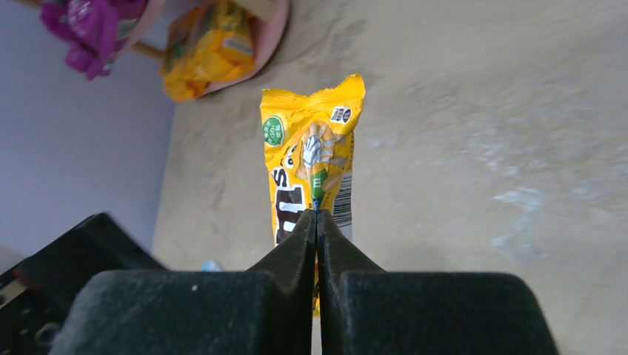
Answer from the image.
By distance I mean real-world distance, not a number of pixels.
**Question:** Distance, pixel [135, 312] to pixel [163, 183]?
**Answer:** 0.828 m

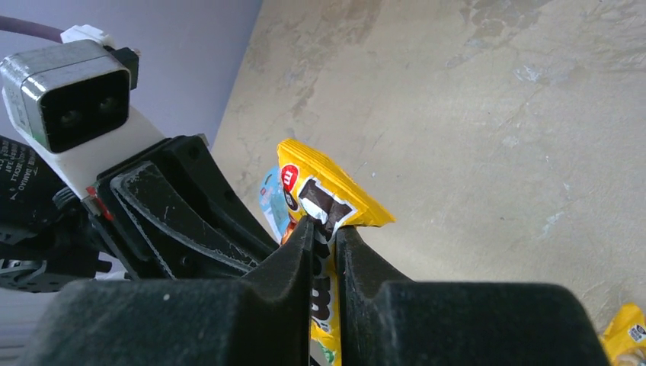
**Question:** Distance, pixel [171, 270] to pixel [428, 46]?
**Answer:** 0.350 m

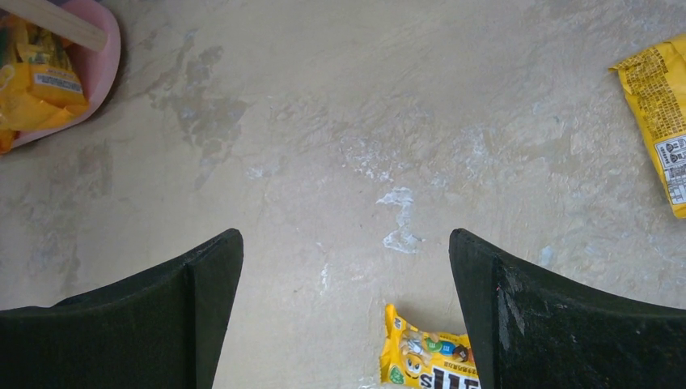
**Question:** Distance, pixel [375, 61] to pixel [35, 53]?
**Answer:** 0.397 m

